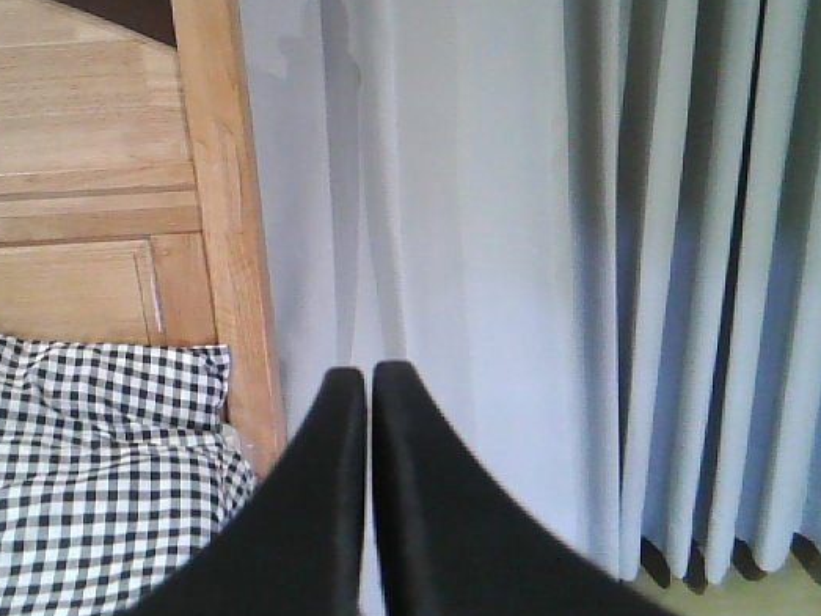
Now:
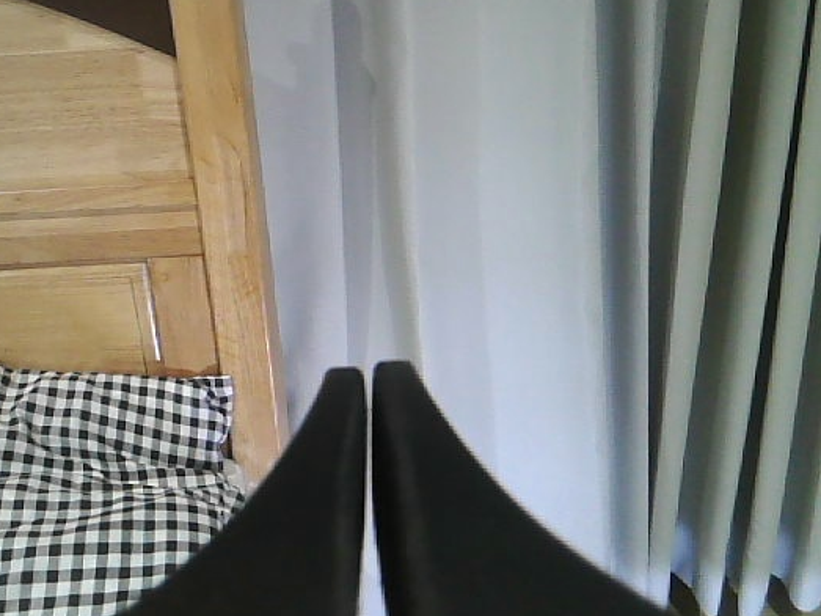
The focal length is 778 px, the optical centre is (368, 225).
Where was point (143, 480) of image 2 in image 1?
[147, 439]
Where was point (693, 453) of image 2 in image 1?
[661, 422]
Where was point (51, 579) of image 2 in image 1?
[65, 522]
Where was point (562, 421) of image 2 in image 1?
[536, 389]
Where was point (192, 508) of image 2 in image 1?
[193, 461]
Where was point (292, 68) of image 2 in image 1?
[284, 59]
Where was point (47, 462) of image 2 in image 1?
[59, 423]
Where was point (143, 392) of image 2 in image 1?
[146, 360]
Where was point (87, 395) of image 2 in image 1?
[94, 362]
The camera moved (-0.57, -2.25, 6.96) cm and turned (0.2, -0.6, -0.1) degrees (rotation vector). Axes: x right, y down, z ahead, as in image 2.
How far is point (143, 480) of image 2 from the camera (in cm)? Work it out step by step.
Same point in image 1: (147, 439)
Lens distortion: small
With the camera's turn undone = (147, 439) rotated by (-0.2, 0.6, 0.1) degrees = (155, 441)
Shift in y = 441 - 480 = -39 px
Pixels from centre = 441 - 225 = 216 px
Depth = (focal length * move down - pixels from centre * move ahead) / shift = (778 * (-2.25) - 216 * 6.96) / (-39) = (-1750.5 - 1503.36) / (-39) = -3253.86 / (-39) = 83.4 cm
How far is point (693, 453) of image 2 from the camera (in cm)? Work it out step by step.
Same point in image 1: (661, 422)
Lens distortion: small
With the camera's turn undone = (661, 422) rotated by (-0.2, 0.6, 0.1) degrees = (670, 426)
Shift in y = 426 - 453 = -27 px
Pixels from centre = 426 - 225 = 201 px
Depth = (focal length * move down - pixels from centre * move ahead) / shift = (778 * (-2.25) - 201 * 6.96) / (-27) = (-1750.5 - 1398.96) / (-27) = -3149.46 / (-27) = 116.6 cm
